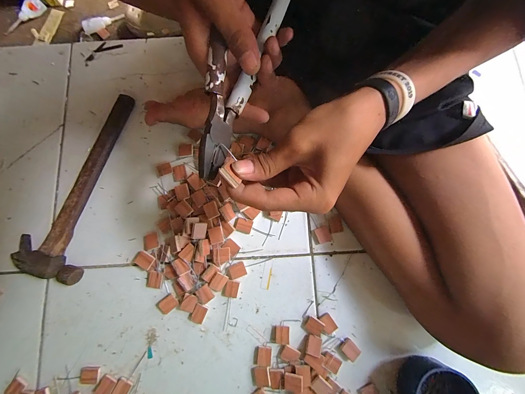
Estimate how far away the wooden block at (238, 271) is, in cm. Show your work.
Opposite edges: (226, 273), (245, 267)
True size ~ 2.9 cm
Size in the image = sqrt((245 - 226)**2 + (273 - 267)**2) = 20 px
Focal length ~ 240 px
Depth = focal length * true size / size in the image = 240 * 2.9 / 20 = 34.8 cm
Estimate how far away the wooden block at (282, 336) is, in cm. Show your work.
Opposite edges: (282, 325), (282, 345)
True size ~ 2.8 cm
Size in the image = 345 - 325 = 20 px
Depth = focal length * true size / size in the image = 240 * 2.8 / 20 = 33.6 cm
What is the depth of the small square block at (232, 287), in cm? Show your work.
Opposite edges: (232, 280), (228, 297)
True size ~ 2.7 cm
Size in the image = sqrt((232 - 228)**2 + (297 - 280)**2) = 17 px
Depth = focal length * true size / size in the image = 240 * 2.7 / 17 = 38.1 cm
